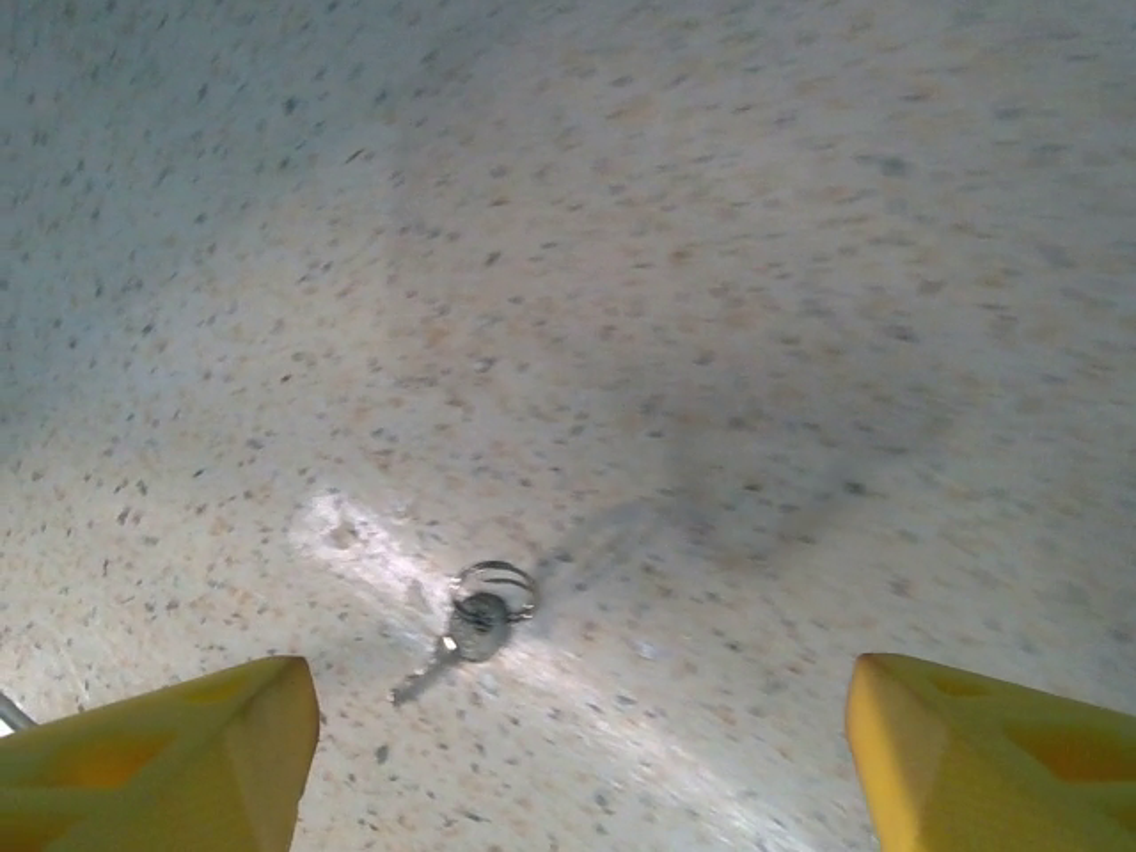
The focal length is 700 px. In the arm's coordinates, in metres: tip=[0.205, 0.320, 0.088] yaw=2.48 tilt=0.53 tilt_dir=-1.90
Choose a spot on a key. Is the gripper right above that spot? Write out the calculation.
Key: pixel (480, 620)
Spot straight below the gripper: (638, 588)
Error right in the image ≈ -0.040 m
Error up in the image ≈ -0.010 m
Image right, in the arm's axes = (cos(yaw), sin(yaw)) = (cos(2.48), sin(2.48)) = (-0.789, 0.614)
Image up, in the arm's axes = (-sin(yaw), cos(yaw)) = (-0.614, -0.789)
Move = error right × image right + error up × image up = -0.040 × (-0.789, 0.614) + (-0.010) × (-0.614, -0.789) = (0.038, -0.017) m
New position = tip + move = (0.205, 0.320) + (0.038, -0.017) = (0.243, 0.303) m
Distance to move = √(0.038² + (-0.017)²) = 0.042 m
Lined up (within 0.02 m)? 0.042 ≥ 0.02, so no
